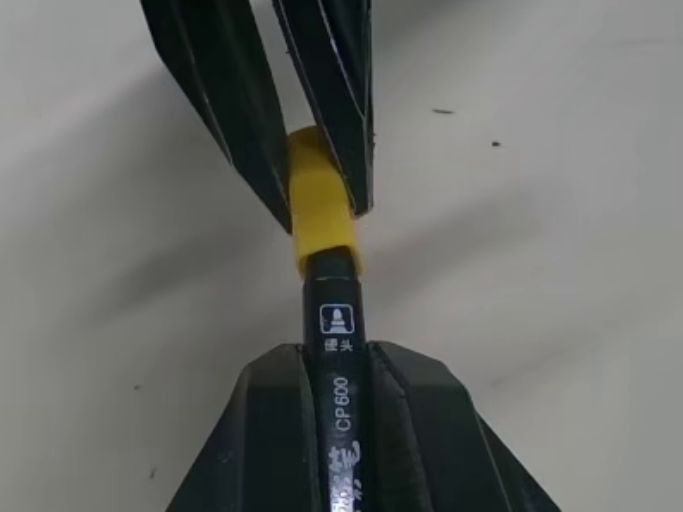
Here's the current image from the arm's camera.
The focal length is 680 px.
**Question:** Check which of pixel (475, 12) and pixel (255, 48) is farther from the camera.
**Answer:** pixel (475, 12)

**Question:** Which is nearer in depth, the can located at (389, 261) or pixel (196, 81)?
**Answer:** Not in the image

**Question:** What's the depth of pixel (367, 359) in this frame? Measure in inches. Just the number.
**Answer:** 3.7

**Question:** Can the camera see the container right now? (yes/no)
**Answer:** No

